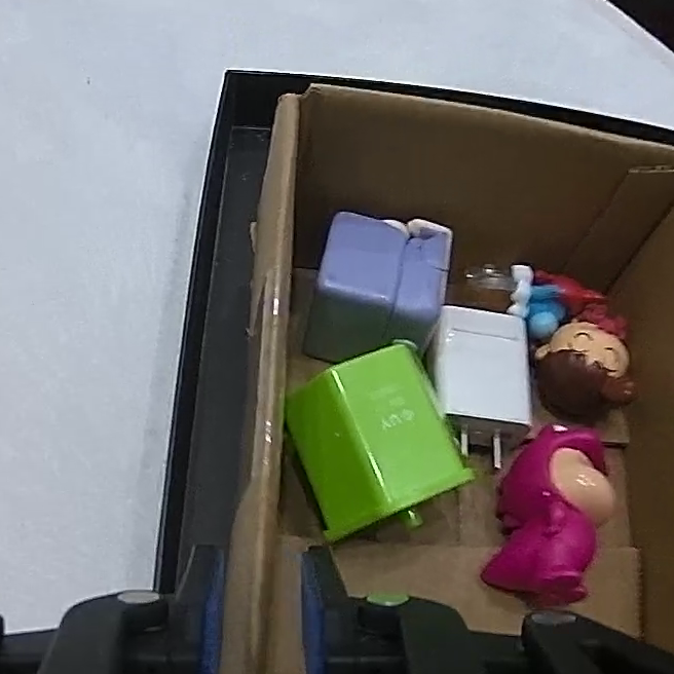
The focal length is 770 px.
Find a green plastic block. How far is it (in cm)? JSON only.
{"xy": [373, 441], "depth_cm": 21.8}
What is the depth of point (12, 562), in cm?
24.8
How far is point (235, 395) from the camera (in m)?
0.28
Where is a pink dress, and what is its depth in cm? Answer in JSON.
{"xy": [550, 548], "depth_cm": 22.2}
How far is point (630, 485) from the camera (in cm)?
26.3
